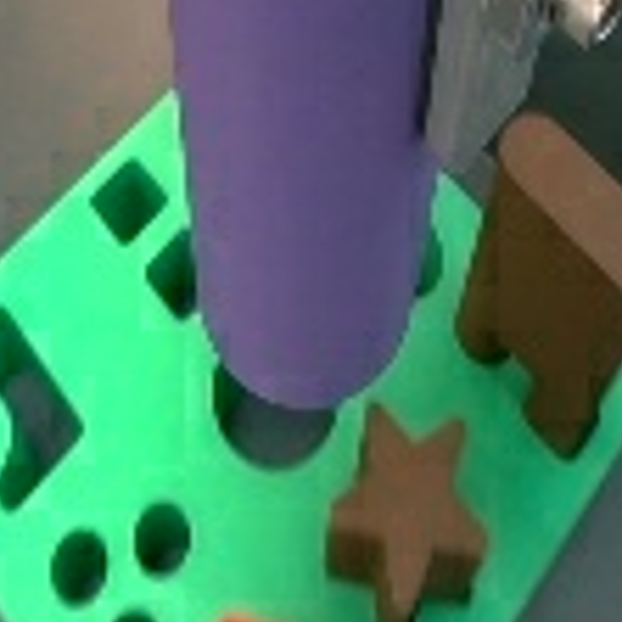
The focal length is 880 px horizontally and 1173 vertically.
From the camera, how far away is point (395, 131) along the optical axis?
0.140 meters

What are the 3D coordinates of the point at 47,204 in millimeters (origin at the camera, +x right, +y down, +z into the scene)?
(-137, -42, 451)

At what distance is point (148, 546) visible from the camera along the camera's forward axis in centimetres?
37.1

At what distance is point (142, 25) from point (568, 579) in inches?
12.25

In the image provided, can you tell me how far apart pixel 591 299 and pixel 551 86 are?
6.29 inches

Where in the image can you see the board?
(53,445)

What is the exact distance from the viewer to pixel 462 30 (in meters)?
0.119

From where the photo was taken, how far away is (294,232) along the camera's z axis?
15.5 centimetres

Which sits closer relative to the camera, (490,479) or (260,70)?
(260,70)

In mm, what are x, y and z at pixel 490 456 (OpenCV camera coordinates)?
(72, 43, 359)

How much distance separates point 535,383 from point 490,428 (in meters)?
0.028

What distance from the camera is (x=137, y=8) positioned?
0.495 metres

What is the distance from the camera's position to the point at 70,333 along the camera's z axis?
37.4 cm

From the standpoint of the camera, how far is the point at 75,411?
364 mm

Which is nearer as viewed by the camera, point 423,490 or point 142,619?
point 423,490

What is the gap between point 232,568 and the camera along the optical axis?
0.344m

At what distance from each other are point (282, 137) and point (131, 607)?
0.772 feet

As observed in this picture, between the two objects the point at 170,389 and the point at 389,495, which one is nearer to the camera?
the point at 389,495
